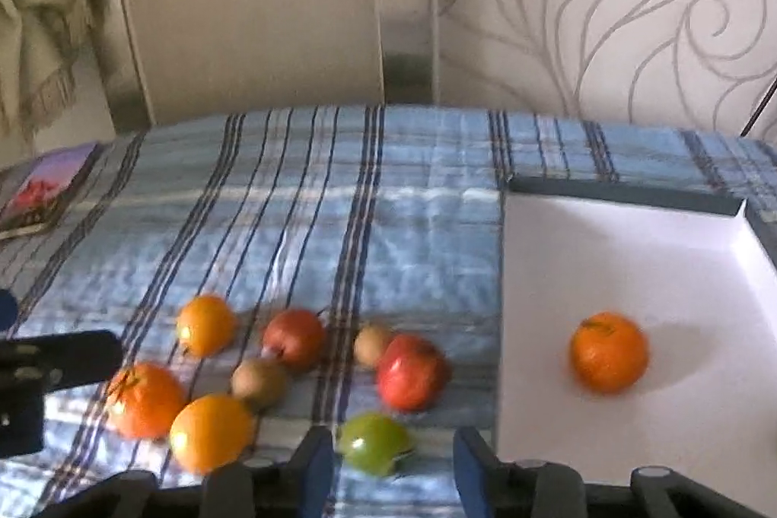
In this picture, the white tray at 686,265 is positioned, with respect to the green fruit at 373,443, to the right.
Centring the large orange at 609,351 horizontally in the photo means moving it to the left.
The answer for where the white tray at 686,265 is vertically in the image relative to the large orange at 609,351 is up.
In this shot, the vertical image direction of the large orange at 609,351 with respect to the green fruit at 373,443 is up.
